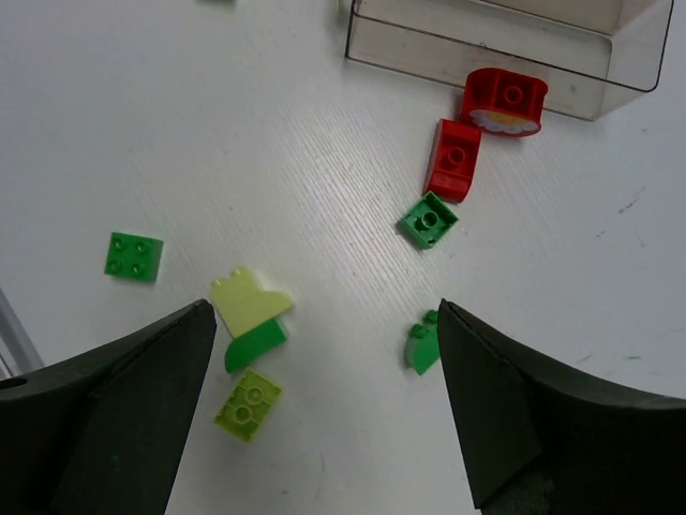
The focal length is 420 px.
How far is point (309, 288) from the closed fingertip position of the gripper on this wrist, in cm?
18.3

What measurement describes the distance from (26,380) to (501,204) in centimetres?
33.7

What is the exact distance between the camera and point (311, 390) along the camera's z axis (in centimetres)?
32.8

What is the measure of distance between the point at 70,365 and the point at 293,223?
9.89 inches

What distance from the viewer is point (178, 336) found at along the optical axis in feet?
0.39

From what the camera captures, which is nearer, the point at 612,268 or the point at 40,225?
the point at 40,225

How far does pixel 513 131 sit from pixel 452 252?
0.11 metres

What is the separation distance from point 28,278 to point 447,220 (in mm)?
325

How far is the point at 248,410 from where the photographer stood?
30.5 centimetres

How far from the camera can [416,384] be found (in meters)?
0.33

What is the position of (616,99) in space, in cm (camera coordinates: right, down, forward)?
(20.7, -12.4, 31.3)

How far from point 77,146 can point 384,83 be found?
24.8cm

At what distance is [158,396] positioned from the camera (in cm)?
10.6

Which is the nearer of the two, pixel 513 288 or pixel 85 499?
pixel 85 499

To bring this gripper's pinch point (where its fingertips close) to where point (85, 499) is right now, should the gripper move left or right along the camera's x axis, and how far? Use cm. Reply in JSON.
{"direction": "left", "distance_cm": 4.2}

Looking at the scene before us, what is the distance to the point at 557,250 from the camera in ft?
1.14

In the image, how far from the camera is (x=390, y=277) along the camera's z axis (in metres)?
0.34

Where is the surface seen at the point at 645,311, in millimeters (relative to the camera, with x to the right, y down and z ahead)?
(257, 41, 352)

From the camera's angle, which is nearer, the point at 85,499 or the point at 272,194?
the point at 85,499

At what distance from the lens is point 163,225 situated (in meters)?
0.33

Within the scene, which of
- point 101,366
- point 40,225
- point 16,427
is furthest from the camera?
point 40,225

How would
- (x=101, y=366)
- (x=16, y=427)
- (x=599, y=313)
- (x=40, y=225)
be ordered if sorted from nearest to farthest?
(x=16, y=427)
(x=101, y=366)
(x=40, y=225)
(x=599, y=313)

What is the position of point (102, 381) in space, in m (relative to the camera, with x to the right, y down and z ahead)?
(-0.047, 0.023, 0.081)

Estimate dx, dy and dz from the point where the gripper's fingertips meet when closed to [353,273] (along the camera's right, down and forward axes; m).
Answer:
(0.014, -0.009, 0.185)

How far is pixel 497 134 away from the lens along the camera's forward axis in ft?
1.14

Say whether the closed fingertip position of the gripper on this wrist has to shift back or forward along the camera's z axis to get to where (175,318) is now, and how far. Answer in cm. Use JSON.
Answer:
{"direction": "back", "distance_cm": 2.6}

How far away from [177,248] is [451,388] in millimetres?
257
